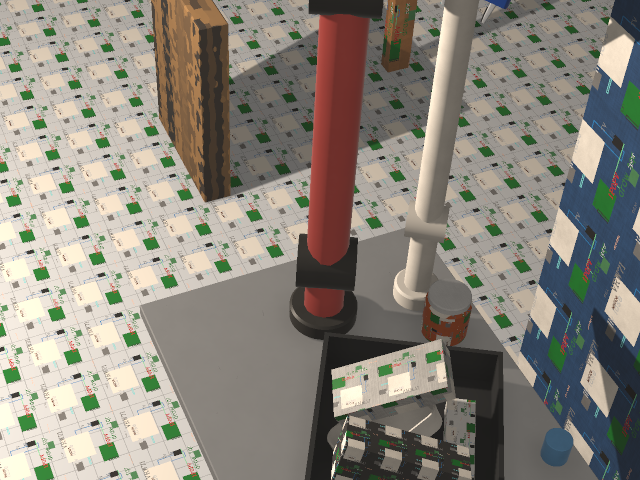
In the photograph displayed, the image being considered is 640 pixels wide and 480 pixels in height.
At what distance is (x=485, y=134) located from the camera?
11.648 ft

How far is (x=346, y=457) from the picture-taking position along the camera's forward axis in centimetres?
164.2

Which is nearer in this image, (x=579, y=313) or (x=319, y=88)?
(x=319, y=88)

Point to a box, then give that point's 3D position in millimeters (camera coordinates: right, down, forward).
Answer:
(393, 383), at (115, 225, 1780)

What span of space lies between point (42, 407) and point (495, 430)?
1327mm

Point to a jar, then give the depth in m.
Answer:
(447,312), 1.931 m

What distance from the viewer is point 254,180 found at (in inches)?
131.90

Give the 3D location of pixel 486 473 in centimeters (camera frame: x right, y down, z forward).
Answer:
(26.6, 37.3, 181.2)

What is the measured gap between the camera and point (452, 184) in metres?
3.38

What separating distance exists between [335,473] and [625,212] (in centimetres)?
86.2

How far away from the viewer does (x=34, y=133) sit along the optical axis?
135.95 inches

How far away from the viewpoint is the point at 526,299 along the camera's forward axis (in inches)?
120.69

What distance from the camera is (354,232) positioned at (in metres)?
3.22

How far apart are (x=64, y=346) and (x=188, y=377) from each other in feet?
3.43

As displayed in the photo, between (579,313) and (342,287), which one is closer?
(342,287)

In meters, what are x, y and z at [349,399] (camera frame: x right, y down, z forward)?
(0.047, 0.252, 1.797)

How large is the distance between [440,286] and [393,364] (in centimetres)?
22.0

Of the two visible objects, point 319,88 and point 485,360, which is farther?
point 485,360

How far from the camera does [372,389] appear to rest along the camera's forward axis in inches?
70.47
